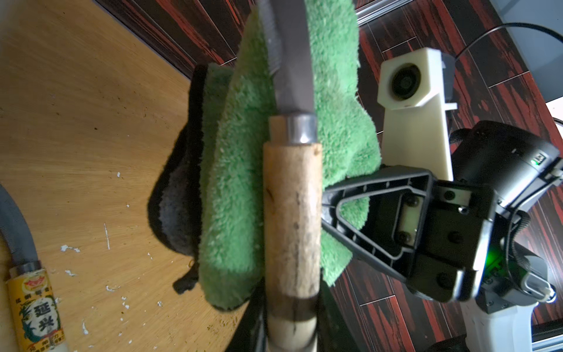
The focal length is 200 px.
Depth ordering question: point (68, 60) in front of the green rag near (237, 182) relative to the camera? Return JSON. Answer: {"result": false}
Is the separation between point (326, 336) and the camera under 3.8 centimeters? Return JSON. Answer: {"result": false}
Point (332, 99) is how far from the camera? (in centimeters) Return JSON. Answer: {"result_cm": 8.5}
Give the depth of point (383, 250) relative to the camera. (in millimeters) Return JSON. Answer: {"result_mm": 113}
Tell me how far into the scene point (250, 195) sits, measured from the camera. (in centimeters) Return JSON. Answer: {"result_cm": 7.6}
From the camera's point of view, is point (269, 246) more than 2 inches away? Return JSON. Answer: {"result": true}
